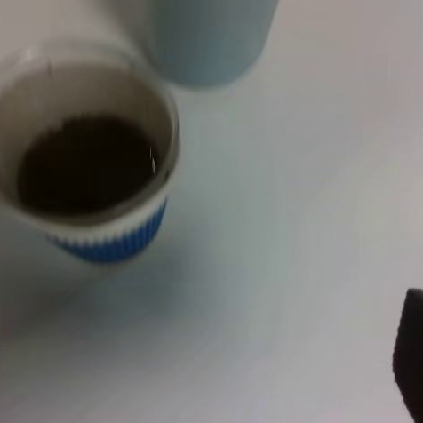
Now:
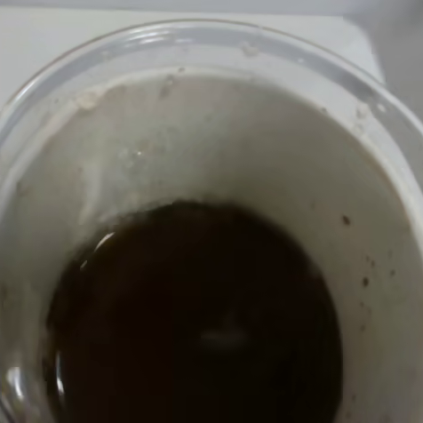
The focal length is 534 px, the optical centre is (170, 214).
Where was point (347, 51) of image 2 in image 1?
out of view
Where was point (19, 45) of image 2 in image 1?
out of view
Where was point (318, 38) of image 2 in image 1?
out of view
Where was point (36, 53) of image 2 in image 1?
out of view
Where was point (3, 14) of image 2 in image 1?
out of view
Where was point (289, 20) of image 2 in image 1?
out of view
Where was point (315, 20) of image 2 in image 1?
out of view
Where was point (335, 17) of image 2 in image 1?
out of view
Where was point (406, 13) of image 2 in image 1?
out of view
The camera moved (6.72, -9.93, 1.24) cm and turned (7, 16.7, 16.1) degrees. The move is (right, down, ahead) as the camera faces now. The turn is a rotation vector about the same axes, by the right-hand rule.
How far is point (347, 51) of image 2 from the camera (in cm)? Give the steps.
Same point in image 1: out of view, so can't triangulate
Depth ≈ 43.4 cm
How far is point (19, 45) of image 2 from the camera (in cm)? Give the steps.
Same point in image 1: out of view, so can't triangulate
Depth ≈ 39.2 cm
